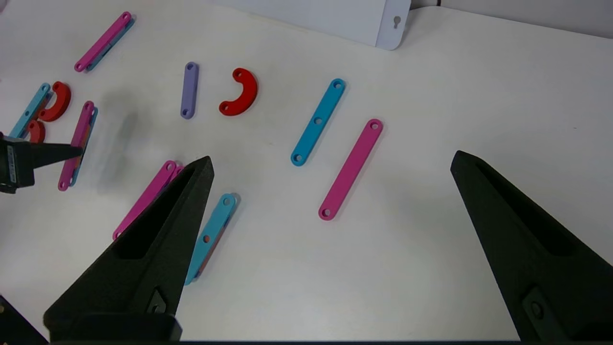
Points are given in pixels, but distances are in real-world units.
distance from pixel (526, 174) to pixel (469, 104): 9.3 cm
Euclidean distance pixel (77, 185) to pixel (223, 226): 26.3 cm
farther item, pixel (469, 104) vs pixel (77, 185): pixel (77, 185)
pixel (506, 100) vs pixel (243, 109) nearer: pixel (506, 100)
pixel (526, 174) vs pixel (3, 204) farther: pixel (3, 204)
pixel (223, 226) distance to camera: 37.8 cm
